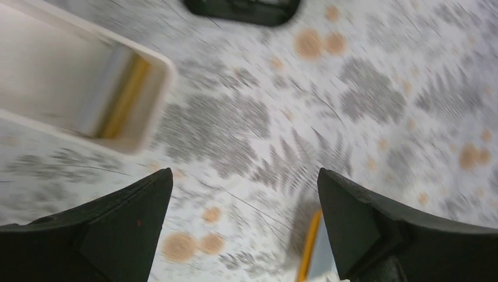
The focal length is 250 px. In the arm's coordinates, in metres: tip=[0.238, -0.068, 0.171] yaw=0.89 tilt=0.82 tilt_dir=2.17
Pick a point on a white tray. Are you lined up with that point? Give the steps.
White tray: at (54, 45)
Spot straight below the gripper: (208, 146)
Error right in the image ≈ -0.149 m
Error up in the image ≈ 0.105 m
Image right, in the arm's axes = (cos(yaw), sin(yaw)) = (cos(0.89), sin(0.89)) = (0.629, 0.777)
Image up, in the arm's axes = (-sin(yaw), cos(yaw)) = (-0.777, 0.629)
Move = error right * image right + error up * image up = -0.149 * (0.629, 0.777) + 0.105 * (-0.777, 0.629) = (-0.175, -0.050) m
Goal = tip + move = (0.238, -0.068) + (-0.175, -0.050) = (0.063, -0.118) m
Distance to move = sqrt((-0.175)^2 + (-0.050)^2) = 0.182 m
Lined up (within 0.02 m)? 0.182 >= 0.02, so no
